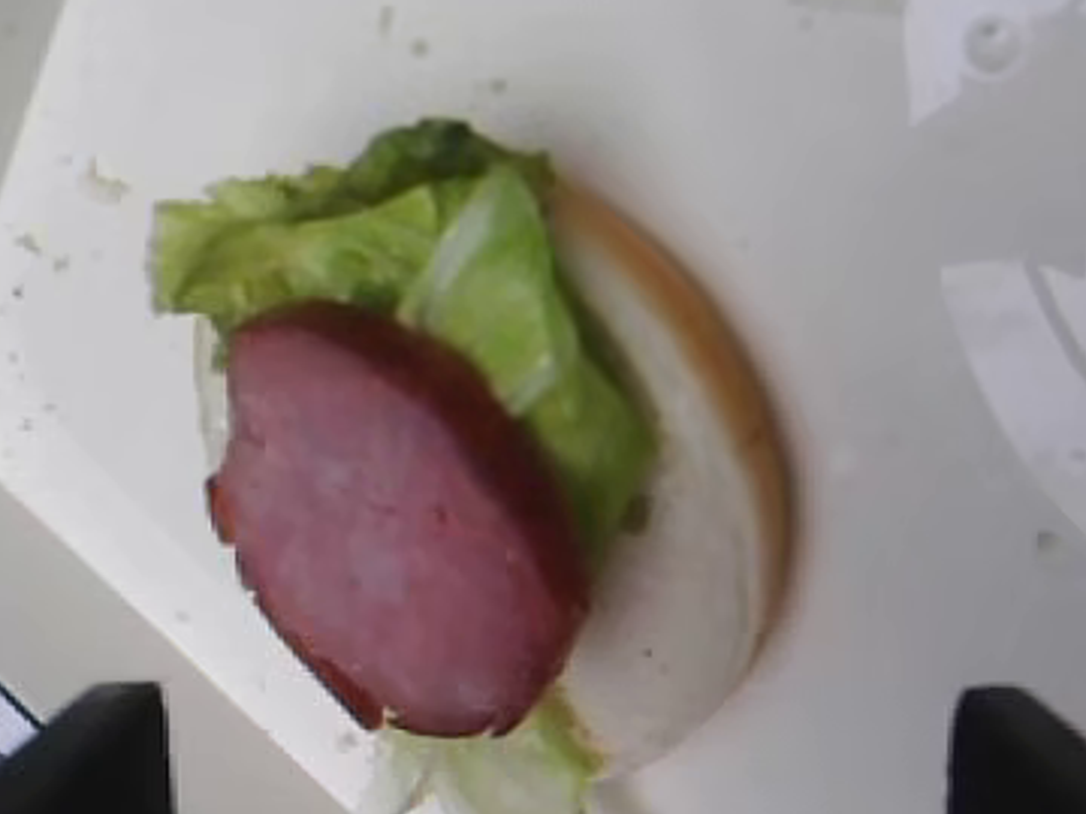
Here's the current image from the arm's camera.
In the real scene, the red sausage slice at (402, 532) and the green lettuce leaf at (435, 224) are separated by 37 mm, point to point.
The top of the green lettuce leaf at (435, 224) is 37 mm above the work surface.
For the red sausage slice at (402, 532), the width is 58 mm.
